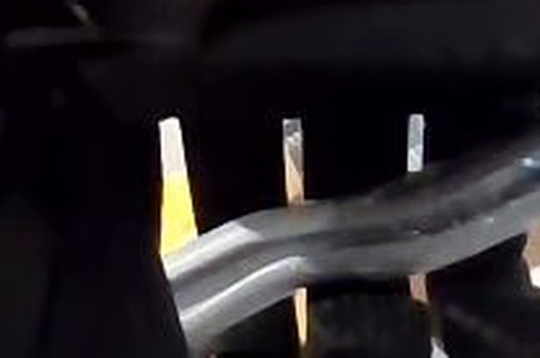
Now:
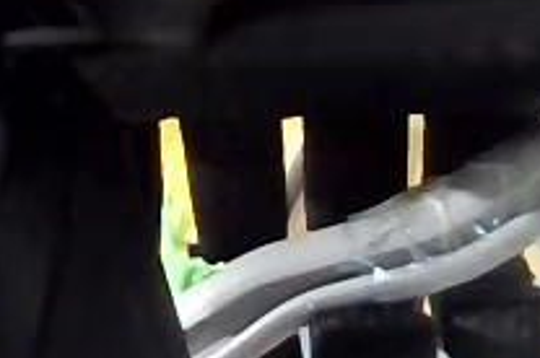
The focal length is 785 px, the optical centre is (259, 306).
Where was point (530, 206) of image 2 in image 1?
moved
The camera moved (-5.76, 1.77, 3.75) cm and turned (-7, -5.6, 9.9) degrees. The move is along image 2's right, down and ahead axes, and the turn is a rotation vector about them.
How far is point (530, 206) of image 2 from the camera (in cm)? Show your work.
Same point in image 1: it moved, so can't triangulate
Depth by eye: about 7.7 cm
